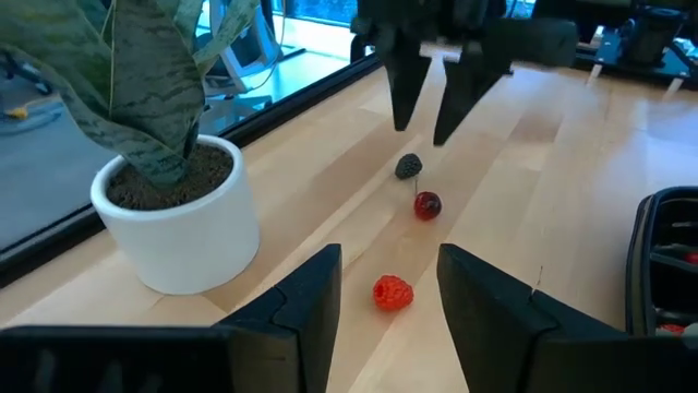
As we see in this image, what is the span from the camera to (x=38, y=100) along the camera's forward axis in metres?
2.208

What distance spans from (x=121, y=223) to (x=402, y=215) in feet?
0.671

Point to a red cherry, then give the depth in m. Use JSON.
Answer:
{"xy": [426, 204], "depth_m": 0.297}

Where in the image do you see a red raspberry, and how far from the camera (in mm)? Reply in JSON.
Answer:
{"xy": [394, 292], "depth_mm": 230}

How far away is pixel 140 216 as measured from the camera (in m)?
0.198

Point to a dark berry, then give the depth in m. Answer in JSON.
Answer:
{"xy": [409, 165], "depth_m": 0.349}

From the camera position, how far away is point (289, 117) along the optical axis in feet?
1.416

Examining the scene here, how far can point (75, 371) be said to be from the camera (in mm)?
36

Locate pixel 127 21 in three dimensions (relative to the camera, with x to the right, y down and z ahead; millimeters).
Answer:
(-84, -67, 131)

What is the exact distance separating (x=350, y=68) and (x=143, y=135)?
1.319ft

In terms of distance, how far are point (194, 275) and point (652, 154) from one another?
0.478 m

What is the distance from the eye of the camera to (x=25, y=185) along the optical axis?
62.36 inches

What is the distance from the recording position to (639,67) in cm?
54.4

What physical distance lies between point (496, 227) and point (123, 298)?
11.25 inches

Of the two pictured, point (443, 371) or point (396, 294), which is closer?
point (443, 371)

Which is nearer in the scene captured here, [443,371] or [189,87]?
[189,87]

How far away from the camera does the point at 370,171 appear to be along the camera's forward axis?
355 mm

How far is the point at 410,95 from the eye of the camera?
31.8 cm

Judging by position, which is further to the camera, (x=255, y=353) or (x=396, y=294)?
(x=396, y=294)

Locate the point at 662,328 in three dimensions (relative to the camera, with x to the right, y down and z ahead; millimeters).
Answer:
(188, 77, 213)
